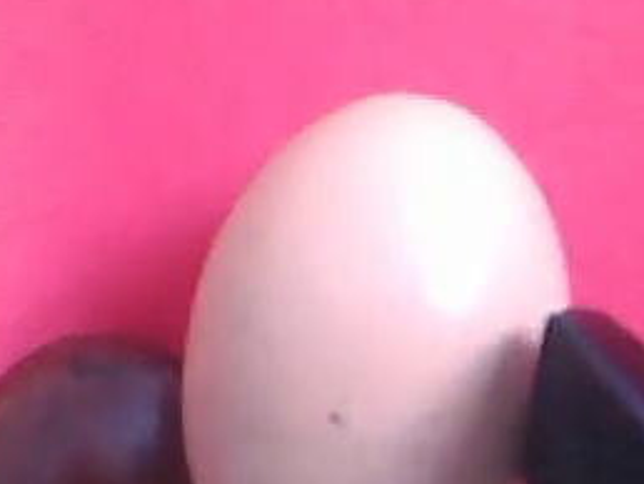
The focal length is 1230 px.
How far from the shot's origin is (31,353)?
0.544ft

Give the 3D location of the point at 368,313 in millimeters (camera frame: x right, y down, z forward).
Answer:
(4, 7, 118)

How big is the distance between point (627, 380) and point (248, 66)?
0.244 feet

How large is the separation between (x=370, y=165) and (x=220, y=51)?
45mm

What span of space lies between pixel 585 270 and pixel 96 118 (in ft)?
0.217

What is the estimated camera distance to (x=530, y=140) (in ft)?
0.519

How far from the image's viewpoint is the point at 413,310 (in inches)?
4.66

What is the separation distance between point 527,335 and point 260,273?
0.027 m

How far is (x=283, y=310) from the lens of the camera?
0.120 m

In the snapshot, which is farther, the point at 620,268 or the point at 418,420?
the point at 620,268

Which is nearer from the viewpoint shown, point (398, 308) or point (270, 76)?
point (398, 308)

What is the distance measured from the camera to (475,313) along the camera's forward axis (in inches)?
4.74

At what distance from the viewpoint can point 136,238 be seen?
0.163 meters

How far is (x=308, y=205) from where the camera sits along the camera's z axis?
4.84 inches

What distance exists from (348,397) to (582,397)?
2.1 cm

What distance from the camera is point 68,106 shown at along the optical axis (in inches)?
6.43

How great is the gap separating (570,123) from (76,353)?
2.76 inches

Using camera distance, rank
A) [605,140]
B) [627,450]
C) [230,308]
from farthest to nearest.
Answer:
1. [605,140]
2. [230,308]
3. [627,450]

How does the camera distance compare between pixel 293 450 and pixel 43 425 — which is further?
pixel 43 425

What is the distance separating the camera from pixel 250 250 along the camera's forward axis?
12.5 cm

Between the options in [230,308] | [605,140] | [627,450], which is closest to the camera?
[627,450]

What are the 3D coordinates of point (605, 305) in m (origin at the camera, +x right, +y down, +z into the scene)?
(0.035, 0.007, 0.158)

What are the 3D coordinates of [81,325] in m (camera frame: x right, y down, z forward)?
(-0.032, 0.011, 0.165)
